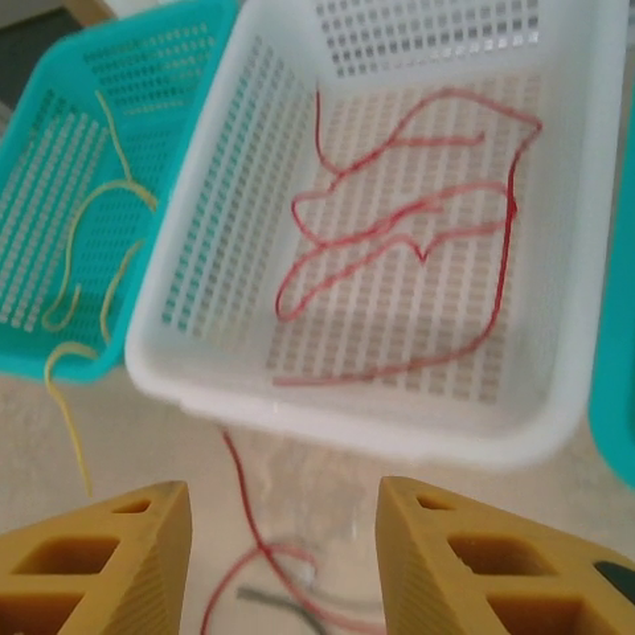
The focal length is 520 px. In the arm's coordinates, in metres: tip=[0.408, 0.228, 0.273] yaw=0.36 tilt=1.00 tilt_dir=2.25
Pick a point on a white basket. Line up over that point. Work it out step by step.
White basket: pixel (208, 349)
Spot straight below the gripper: (481, 547)
Gap right in the image ≈ -0.162 m
Gap up in the image ≈ 0.132 m
Image right, in the arm's axes = (cos(yaw), sin(yaw)) = (cos(0.36), sin(0.36)) = (0.936, 0.352)
Image up, in the arm's axes = (-sin(yaw), cos(yaw)) = (-0.352, 0.936)
Move = gap right × image right + gap up × image up = -0.162 × (0.936, 0.352) + 0.132 × (-0.352, 0.936) = (-0.198, 0.067) m
Goal = tip + move = (0.408, 0.228) + (-0.198, 0.067) = (0.210, 0.295) m
Length of the move = √((-0.198)² + 0.067²) = 0.209 m
Already lined up (within 0.02 m)? 0.209 ≥ 0.02, so no
